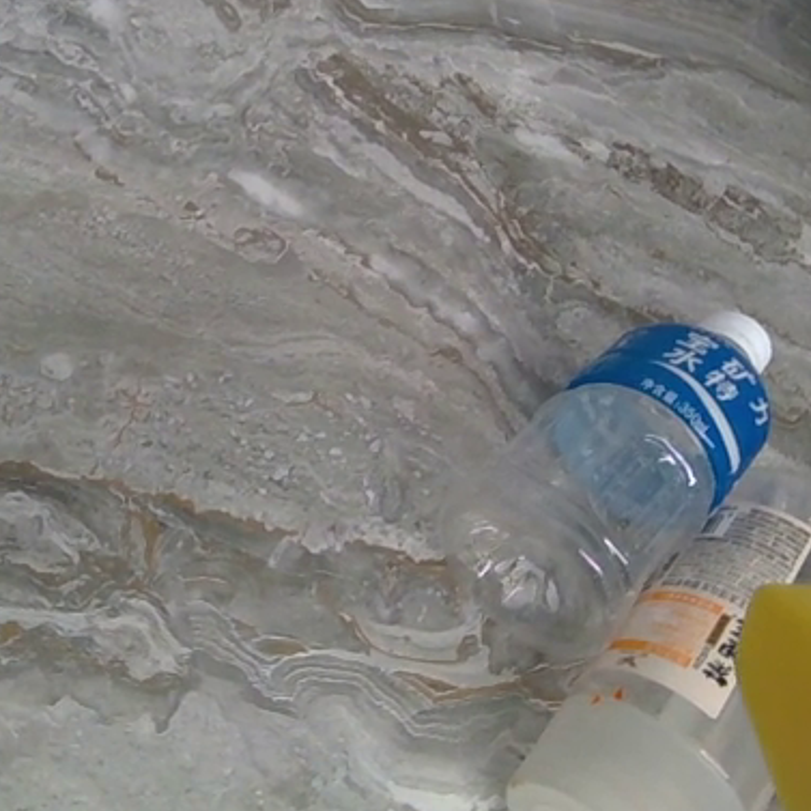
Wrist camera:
Q: With image rows numbered from the top starting at zero, is the row number of the bottle at (x=627, y=459) larger than that of the cap at (x=736, y=325)?
A: yes
Q: Would pulling the bottle at (x=627, y=459) to the left bring it closer to the centre of the photo?
A: yes
Q: If you stood behind the camera looking the way it points, which hand would be on the side of the bottle at (x=627, y=459): left or right?
A: right
